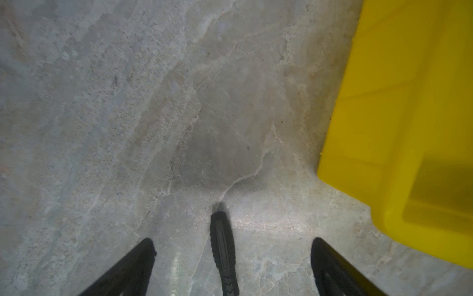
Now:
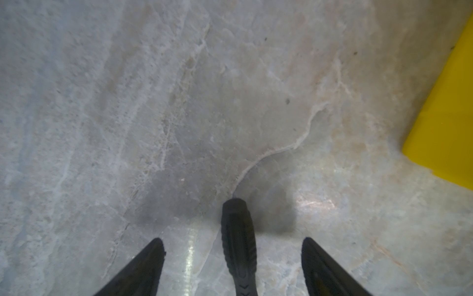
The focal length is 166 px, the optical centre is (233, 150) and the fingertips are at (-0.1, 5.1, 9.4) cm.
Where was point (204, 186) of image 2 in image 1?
[197, 205]
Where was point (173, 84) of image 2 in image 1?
[178, 140]
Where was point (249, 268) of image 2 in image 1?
[230, 261]
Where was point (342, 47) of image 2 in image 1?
[275, 119]
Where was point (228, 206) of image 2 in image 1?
[214, 217]
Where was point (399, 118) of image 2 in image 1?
[312, 155]
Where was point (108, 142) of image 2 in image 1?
[131, 177]
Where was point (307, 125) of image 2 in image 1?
[260, 161]
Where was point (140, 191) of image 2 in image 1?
[151, 211]
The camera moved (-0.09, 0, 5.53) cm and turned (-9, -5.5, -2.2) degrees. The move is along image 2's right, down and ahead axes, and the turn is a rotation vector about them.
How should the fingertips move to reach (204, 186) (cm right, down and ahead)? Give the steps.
In image 1: (197, 205)
Lens distortion: small, but non-square pixels can throw off triangulation
Estimated depth ≈ 10.2 cm
Right of the camera = (x − centre x) × depth ÷ focal length = (204 − 233) × 10.2 ÷ 166 = -1.8 cm
Down from the camera = (y − centre y) × depth ÷ focal length = (186 − 150) × 10.2 ÷ 166 = 2.2 cm
Offset = (right, down, depth) − fingertips = (-1.8, 2.2, 10.2) − (-0.1, 5.1, 9.4) = (-1.7, -2.9, 0.8) cm
Would the fingertips close on that exact spot? no
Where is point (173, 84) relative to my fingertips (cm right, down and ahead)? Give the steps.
In image 1: (178, 140)
Lens distortion: small, but non-square pixels can throw off triangulation
Estimated depth ≈ 8.7 cm
Right of the camera ≈ -3.1 cm
Down from the camera ≈ -3.2 cm
Offset = (right, down, depth) − fingertips = (-3.1, -3.2, 8.7) − (-0.1, 5.1, 9.4) = (-3.0, -8.3, -0.7) cm
Would the fingertips close on that exact spot? no
